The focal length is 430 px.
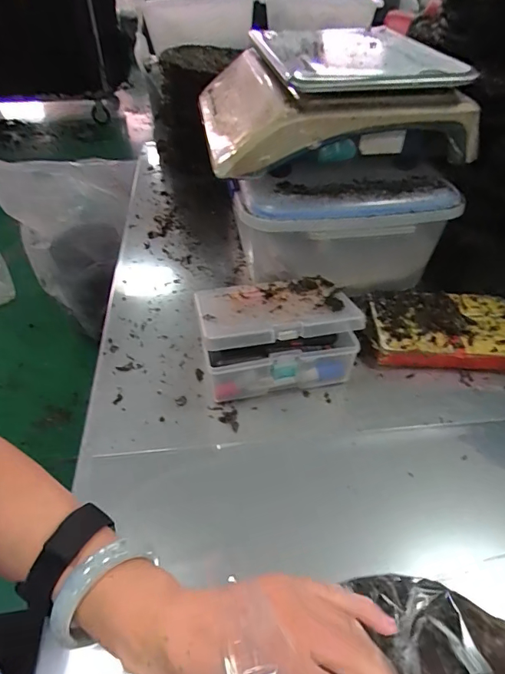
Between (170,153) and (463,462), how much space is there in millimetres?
894

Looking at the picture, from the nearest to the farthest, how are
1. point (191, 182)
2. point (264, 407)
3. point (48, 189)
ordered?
point (264, 407), point (191, 182), point (48, 189)

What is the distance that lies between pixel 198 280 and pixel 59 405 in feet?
2.836

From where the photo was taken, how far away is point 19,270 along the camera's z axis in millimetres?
2147

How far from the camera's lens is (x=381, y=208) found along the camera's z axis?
1.734 ft

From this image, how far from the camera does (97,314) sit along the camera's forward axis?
138.8 centimetres

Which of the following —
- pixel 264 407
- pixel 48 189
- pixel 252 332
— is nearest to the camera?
pixel 252 332

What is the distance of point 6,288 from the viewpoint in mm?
1729

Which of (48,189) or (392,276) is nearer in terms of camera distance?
(392,276)

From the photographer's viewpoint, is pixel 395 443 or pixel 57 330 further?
pixel 57 330

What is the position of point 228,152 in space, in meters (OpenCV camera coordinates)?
(-0.032, -0.241, 0.559)

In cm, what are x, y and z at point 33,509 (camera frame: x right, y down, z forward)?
(-15.1, 11.9, 29.5)

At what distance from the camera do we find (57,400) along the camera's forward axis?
1355 mm

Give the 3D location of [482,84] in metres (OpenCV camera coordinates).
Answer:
(0.381, -0.419, 0.709)

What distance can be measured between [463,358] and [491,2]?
0.532 meters

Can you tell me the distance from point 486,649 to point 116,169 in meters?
1.343

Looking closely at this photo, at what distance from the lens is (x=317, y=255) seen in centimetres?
58.5

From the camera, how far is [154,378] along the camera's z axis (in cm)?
55.1

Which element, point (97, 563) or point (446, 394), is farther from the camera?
point (446, 394)

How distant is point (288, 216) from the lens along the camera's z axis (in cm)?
54.0

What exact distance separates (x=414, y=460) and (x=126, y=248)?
0.611 meters

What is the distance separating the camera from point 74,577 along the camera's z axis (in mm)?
270

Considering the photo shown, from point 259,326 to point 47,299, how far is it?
151.1 cm
